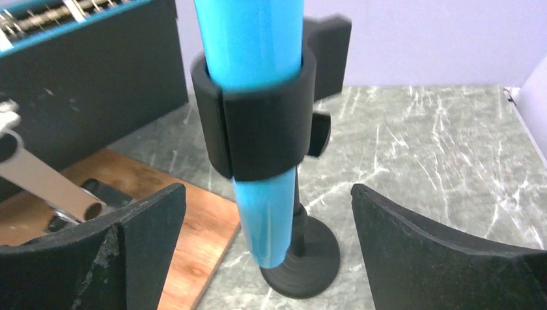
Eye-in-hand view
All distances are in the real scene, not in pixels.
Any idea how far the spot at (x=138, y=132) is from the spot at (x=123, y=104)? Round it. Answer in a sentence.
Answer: Measured in 3D, the distance from the spot at (x=138, y=132) to the spot at (x=123, y=104) is 11 cm.
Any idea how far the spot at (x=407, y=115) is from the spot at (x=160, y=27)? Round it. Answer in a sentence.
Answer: Measured in 3D, the distance from the spot at (x=407, y=115) to the spot at (x=160, y=27) is 42 cm.
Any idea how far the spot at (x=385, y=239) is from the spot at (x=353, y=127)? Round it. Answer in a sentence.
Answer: Measured in 3D, the distance from the spot at (x=385, y=239) to the spot at (x=353, y=127) is 42 cm.
